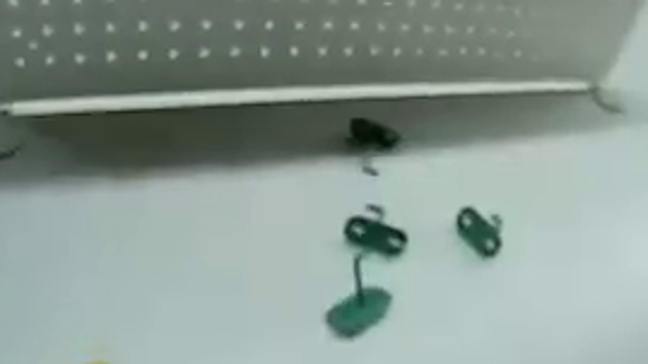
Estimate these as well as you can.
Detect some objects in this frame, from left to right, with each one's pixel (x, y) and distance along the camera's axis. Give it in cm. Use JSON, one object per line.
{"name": "green plastic part", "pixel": [355, 314], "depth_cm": 30.2}
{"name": "green plastic part", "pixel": [379, 237], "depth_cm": 34.6}
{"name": "green plastic part", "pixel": [482, 235], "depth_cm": 37.4}

